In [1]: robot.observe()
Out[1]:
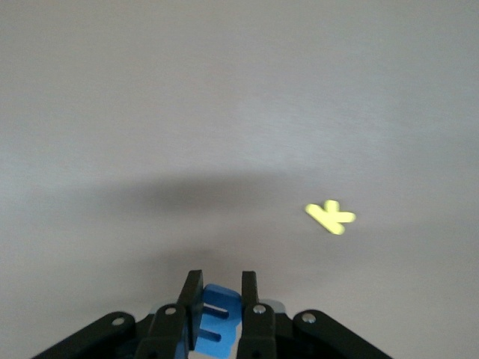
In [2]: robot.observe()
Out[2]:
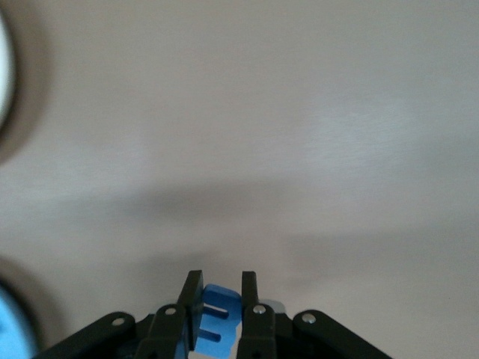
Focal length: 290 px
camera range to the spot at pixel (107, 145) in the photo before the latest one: 24.2 cm
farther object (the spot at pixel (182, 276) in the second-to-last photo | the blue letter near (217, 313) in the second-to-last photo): The spot at pixel (182, 276) in the second-to-last photo
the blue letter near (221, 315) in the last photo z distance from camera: 15.3 cm
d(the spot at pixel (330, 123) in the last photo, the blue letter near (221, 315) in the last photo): 16.8 cm
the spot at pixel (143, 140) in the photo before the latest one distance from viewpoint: 24.1 cm
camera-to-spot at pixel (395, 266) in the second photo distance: 23.7 cm
